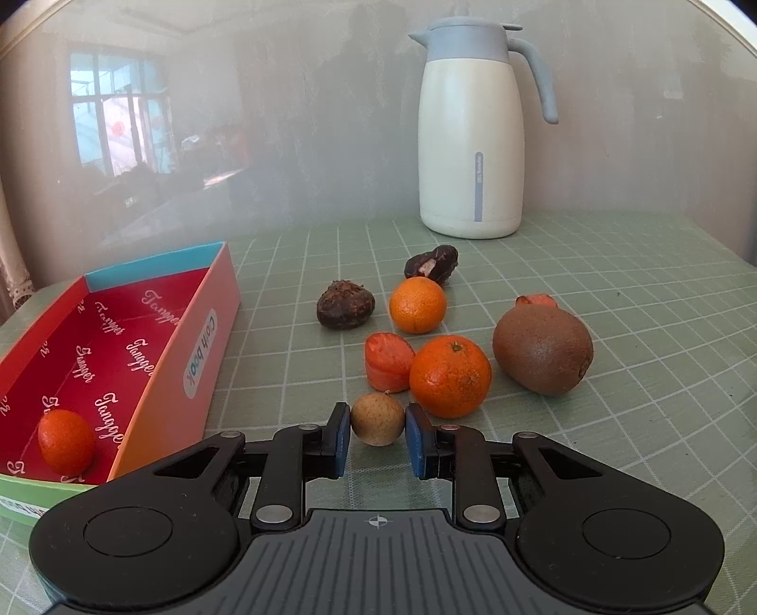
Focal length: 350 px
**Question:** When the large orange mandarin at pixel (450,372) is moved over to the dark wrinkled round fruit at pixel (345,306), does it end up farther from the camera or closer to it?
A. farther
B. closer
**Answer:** A

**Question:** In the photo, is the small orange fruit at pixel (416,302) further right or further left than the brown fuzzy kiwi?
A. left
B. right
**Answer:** A

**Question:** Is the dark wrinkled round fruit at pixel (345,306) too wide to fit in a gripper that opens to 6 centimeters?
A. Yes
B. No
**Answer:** B

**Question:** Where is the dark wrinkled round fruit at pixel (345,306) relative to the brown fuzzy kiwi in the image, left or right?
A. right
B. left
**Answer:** B

